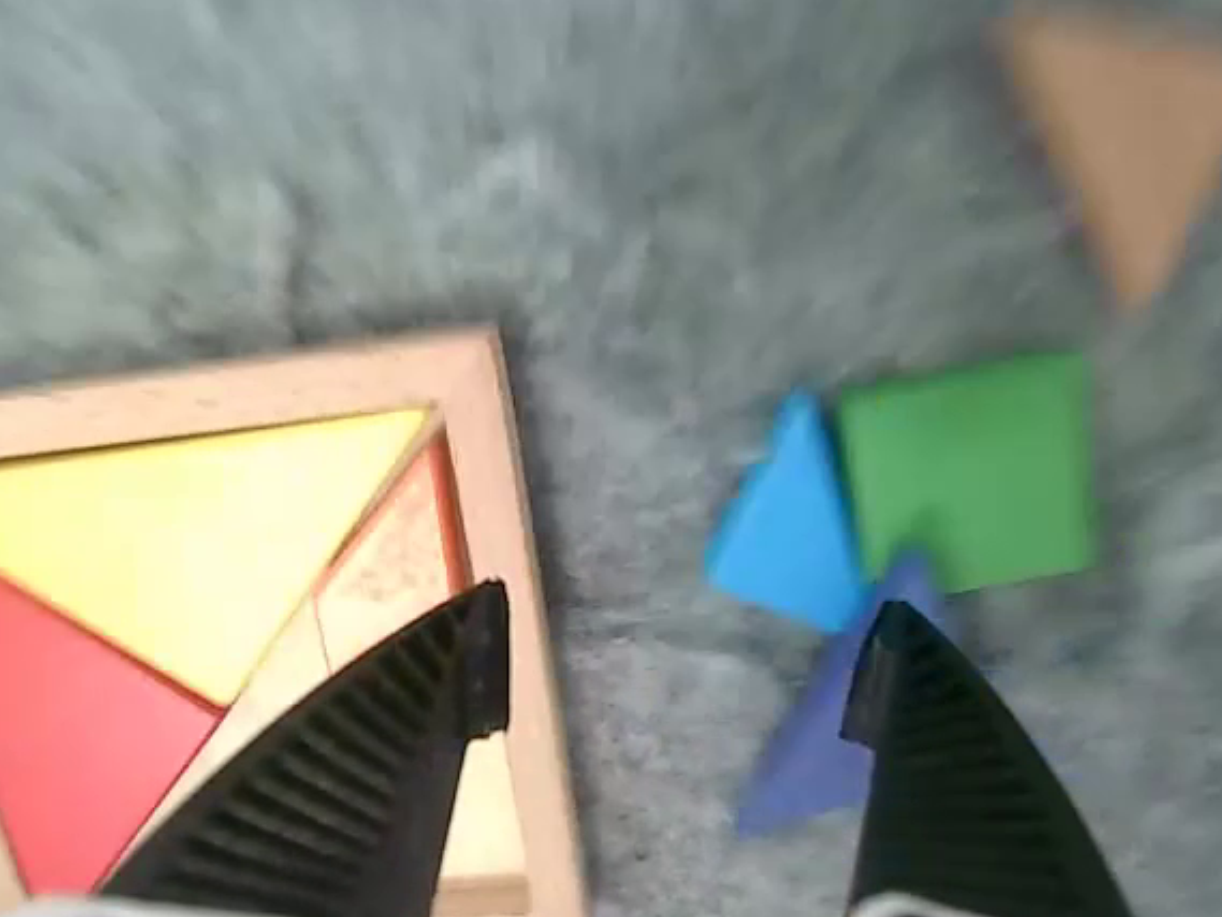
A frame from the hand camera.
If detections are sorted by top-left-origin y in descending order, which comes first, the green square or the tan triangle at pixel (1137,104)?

the green square

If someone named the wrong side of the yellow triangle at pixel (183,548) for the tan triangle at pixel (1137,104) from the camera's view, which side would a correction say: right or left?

right

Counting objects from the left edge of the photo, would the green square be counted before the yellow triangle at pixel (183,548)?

no

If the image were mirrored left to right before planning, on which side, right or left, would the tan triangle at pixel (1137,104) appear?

left

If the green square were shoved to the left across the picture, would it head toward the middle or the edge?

the middle

